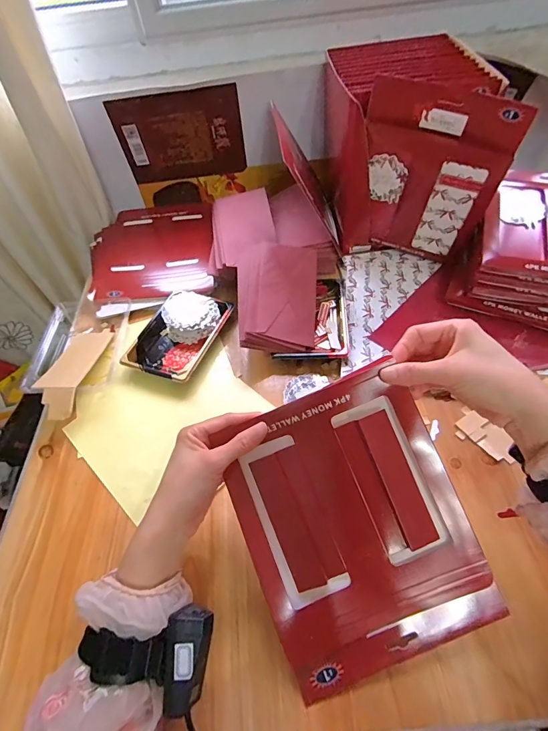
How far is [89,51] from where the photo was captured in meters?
0.672

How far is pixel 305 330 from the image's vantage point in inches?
22.07

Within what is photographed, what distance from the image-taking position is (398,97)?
48.6 centimetres

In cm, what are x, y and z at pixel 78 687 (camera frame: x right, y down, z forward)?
(-14.8, 24.4, 28.7)

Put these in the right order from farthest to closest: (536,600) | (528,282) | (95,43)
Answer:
(95,43) → (528,282) → (536,600)

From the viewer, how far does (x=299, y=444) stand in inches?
14.41

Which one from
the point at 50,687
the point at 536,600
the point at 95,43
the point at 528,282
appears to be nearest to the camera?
the point at 50,687

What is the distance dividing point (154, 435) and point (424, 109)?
547mm

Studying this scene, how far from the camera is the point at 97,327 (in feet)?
2.046

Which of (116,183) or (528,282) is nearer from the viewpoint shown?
(528,282)

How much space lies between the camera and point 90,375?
0.534 meters

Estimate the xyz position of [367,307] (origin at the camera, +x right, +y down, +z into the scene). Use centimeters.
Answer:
(14.5, -9.1, 59.0)

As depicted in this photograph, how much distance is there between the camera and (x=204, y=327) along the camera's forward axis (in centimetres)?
57.5

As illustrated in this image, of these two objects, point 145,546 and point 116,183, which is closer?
point 145,546

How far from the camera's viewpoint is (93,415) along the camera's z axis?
0.526 meters

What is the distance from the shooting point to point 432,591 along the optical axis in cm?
33.4

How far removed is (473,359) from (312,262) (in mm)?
354

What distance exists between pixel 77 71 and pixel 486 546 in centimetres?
96.6

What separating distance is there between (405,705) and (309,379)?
1.124ft

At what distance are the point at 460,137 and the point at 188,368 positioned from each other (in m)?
0.476

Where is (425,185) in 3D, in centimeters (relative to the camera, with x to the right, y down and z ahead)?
(22.0, -26.2, 55.0)

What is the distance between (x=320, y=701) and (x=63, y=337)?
1.883ft

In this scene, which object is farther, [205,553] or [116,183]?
[116,183]
